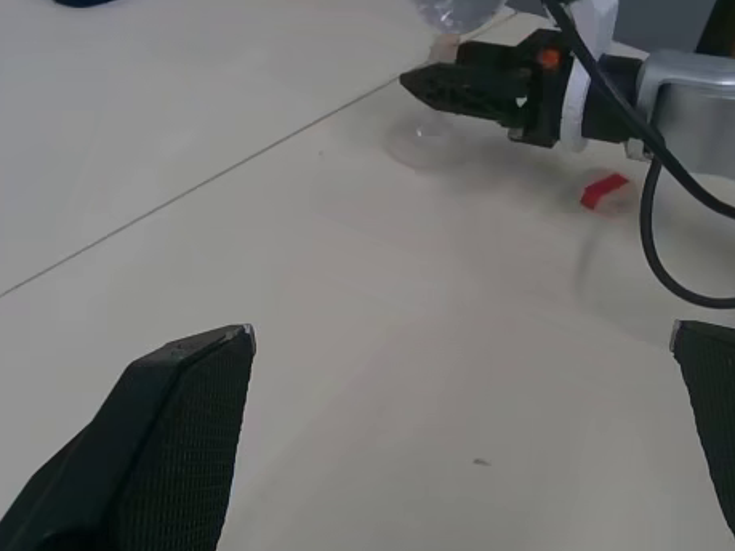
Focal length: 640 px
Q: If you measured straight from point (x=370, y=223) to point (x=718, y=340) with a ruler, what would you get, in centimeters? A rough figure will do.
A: about 28 cm
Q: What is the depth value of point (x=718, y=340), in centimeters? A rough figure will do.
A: about 9 cm
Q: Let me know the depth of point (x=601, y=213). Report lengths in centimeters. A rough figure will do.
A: about 39 cm
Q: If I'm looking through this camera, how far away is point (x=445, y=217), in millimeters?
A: about 373 mm
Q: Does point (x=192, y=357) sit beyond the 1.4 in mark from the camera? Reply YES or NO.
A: YES
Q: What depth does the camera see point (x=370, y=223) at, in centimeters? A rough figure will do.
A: about 36 cm
